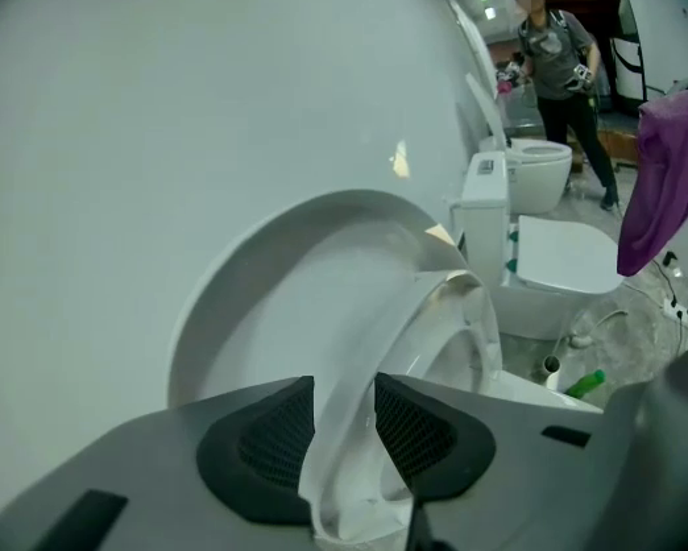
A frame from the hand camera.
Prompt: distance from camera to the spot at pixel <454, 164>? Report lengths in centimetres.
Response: It's about 100.5 centimetres away.

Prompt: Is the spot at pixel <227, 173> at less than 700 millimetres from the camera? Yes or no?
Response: Yes

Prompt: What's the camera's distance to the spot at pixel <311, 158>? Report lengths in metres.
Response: Estimated at 0.466 metres.

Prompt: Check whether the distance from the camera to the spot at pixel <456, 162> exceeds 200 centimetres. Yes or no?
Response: No

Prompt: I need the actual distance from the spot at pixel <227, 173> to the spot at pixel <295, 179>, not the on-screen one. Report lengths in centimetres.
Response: roughly 16.0 centimetres

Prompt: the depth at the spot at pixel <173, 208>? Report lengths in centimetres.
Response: Estimated at 29.0 centimetres.

